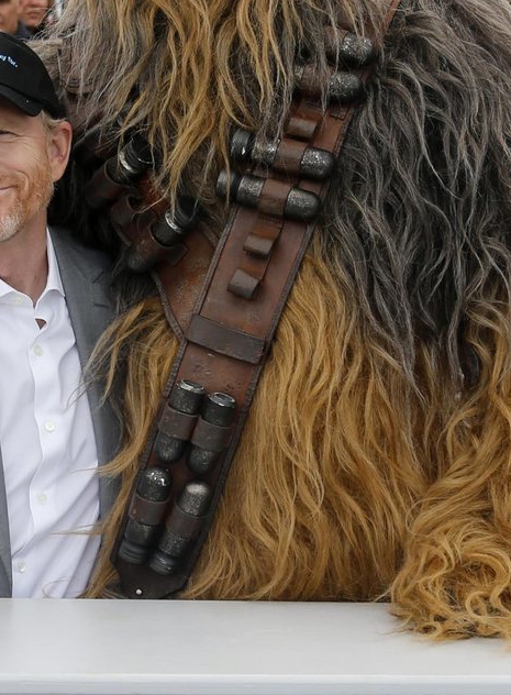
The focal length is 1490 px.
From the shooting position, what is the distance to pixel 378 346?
5.66ft

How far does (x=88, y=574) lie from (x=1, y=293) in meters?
0.36

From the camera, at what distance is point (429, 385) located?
1758mm

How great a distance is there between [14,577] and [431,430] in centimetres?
53

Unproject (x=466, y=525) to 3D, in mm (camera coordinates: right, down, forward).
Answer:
(235, 197, 1693)

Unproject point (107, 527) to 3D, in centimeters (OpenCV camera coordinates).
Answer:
(-18, 21, 179)

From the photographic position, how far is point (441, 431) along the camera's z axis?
177cm

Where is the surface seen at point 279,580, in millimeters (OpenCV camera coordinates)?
(27, 268, 1743)

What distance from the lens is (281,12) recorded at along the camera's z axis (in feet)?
5.63

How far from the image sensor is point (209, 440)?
171cm

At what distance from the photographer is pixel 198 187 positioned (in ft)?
5.71

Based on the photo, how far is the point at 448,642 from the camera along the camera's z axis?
151cm

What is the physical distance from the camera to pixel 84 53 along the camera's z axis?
1.85m

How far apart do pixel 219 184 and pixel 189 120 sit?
0.28 ft

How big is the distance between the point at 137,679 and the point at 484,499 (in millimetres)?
596

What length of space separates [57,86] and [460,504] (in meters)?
0.73

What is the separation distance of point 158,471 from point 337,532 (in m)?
0.22

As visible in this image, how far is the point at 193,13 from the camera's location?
172cm
